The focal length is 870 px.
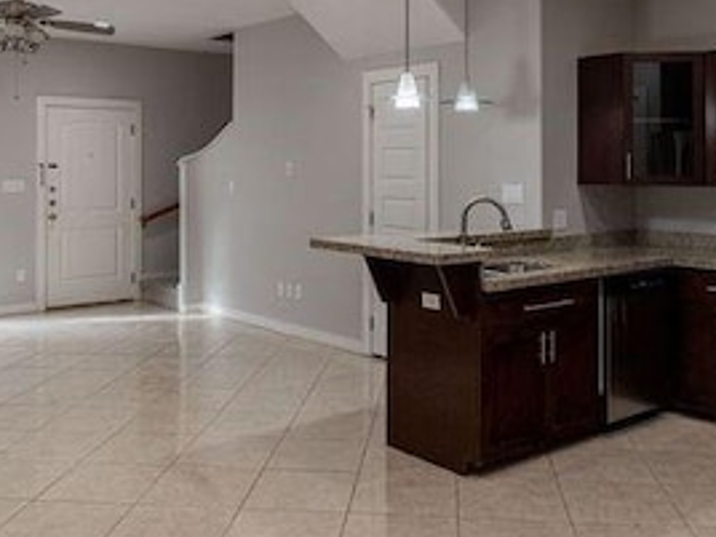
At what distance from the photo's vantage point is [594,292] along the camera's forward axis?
14.8ft

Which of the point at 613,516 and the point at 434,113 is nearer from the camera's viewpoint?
the point at 613,516

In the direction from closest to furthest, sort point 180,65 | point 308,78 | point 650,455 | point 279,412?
point 650,455
point 279,412
point 308,78
point 180,65

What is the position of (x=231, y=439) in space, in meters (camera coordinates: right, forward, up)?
(-0.67, 4.72, -0.89)

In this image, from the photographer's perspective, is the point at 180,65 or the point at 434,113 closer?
the point at 434,113

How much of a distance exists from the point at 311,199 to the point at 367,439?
2919 mm

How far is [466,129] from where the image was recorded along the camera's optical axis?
5.62m

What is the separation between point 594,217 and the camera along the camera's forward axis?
5.44 m

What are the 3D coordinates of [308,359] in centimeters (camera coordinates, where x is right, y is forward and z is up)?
(-37, 661, -67)

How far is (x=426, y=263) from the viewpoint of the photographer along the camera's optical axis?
3.95 metres

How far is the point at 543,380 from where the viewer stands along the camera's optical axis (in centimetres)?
434

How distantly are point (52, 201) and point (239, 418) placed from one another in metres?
4.60

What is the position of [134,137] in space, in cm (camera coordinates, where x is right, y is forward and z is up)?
(-237, 919, 141)

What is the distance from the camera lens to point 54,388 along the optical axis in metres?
5.81

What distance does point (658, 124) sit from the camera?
5.16 m

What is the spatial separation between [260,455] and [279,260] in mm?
3307

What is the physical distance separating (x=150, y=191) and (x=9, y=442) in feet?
16.5

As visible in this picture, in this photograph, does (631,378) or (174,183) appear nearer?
(631,378)

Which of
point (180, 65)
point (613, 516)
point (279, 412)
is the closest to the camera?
point (613, 516)

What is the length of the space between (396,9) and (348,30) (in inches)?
25.6

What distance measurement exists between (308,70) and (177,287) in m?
2.95

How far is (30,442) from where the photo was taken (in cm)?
470

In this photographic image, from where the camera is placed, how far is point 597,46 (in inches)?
212
